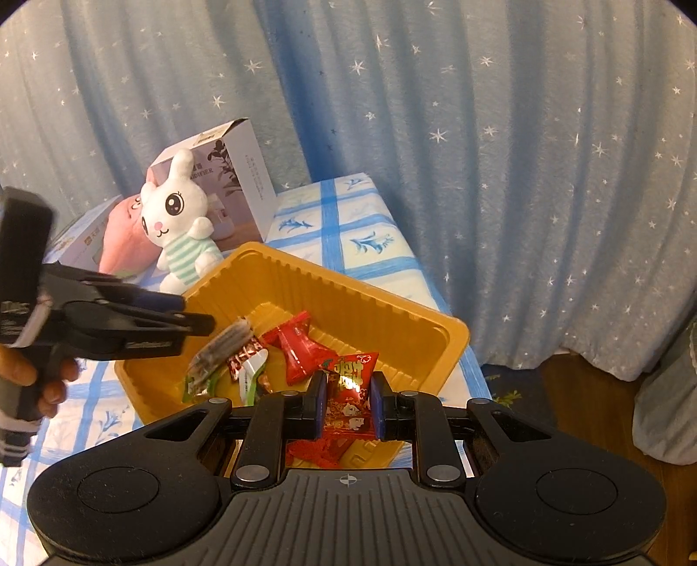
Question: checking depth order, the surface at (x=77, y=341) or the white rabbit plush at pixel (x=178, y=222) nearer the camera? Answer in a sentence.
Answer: The surface at (x=77, y=341) is nearer.

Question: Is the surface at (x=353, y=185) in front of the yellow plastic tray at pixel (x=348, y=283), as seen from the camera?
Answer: no

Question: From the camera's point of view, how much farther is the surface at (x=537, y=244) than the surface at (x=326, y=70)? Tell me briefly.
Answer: Around 18.2 cm deeper.

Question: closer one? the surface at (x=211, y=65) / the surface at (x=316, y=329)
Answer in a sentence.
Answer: The surface at (x=316, y=329) is closer to the camera.

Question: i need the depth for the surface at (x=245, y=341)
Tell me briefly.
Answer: 32.1 cm, roughly.

